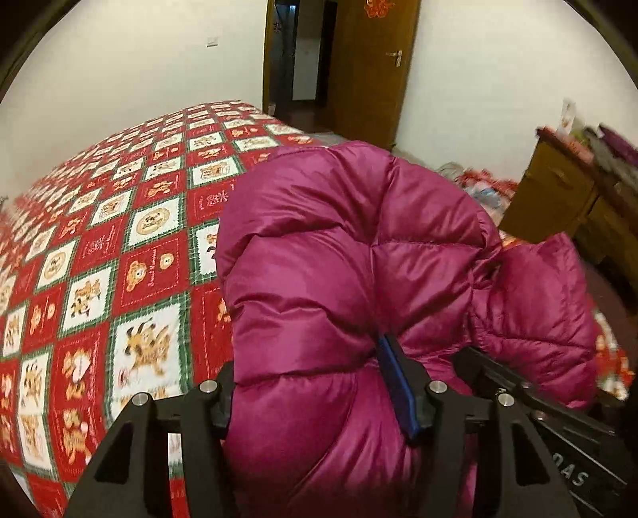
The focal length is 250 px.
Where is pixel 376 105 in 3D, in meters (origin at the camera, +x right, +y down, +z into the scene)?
(0.493, -1.519, 1.795)

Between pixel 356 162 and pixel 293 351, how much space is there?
106 mm

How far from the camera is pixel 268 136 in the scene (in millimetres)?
453

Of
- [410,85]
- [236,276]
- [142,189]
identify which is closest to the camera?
[236,276]

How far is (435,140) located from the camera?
1567 mm

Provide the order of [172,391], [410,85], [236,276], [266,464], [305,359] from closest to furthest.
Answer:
[266,464] → [305,359] → [236,276] → [172,391] → [410,85]

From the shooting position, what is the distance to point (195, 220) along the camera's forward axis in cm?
25.3

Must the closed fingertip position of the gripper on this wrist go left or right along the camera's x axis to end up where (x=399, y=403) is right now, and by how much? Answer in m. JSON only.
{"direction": "right", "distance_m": 0.029}

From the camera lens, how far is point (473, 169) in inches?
54.75

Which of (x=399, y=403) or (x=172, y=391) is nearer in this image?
(x=399, y=403)

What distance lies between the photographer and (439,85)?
126.4 cm

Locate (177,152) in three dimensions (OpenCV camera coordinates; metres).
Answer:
(-0.300, -0.256, 0.404)

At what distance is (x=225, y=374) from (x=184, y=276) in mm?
151

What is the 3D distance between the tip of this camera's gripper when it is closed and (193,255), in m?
0.162

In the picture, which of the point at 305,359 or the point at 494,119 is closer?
the point at 305,359

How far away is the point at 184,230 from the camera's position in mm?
242

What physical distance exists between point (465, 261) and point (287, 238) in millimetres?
104

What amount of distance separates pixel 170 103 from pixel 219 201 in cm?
179.9

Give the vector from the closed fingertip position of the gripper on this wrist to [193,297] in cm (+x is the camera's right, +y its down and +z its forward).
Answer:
(-10.8, -1.6, 5.8)

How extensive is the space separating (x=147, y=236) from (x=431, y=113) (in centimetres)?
202.2

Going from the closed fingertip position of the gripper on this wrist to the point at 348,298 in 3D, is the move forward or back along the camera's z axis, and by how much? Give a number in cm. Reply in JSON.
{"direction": "back", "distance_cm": 2.4}

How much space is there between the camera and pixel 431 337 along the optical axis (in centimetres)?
13.0

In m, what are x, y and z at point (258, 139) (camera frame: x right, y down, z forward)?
(-0.128, -0.276, 0.436)

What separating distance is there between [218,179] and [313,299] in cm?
29.8

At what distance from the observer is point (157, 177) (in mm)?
327

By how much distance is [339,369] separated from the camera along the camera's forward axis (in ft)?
0.305

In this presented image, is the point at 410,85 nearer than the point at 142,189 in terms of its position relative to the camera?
No
